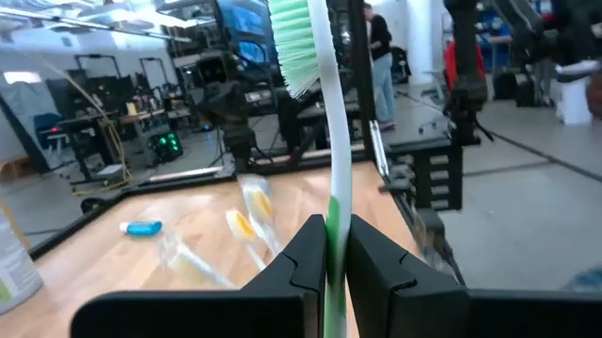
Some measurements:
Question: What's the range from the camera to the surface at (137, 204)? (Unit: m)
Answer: 0.82 metres

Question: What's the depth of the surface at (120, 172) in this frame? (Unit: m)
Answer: 4.32 metres

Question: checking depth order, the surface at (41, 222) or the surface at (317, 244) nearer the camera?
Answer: the surface at (317, 244)

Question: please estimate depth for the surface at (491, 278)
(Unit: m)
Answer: 1.44 metres

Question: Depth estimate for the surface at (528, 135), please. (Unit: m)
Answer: 3.18 metres

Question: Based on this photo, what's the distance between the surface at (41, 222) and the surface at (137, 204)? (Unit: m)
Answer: 3.63 metres

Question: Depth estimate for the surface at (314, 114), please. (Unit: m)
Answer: 1.38 metres

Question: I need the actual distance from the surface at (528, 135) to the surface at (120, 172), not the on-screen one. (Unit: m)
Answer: 5.12 metres

